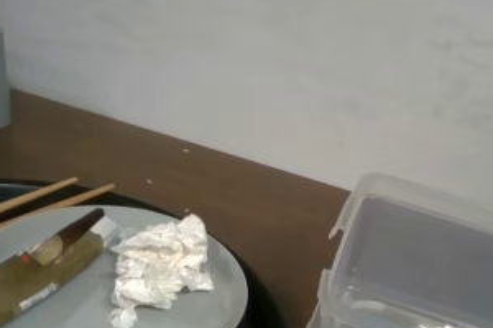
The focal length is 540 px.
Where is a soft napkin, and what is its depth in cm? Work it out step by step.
Pixel: (163, 255)
Edges: (113, 289), (206, 245)
Span in the image = sqrt((206 - 113)^2 + (289 - 245)^2) = 103 px
Physical span: about 7.3 cm
Depth = focal length * physical span / span in the image = 540 * 7.3 / 103 = 38.3 cm
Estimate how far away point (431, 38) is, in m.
0.537
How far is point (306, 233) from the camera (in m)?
0.516
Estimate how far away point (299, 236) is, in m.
0.507
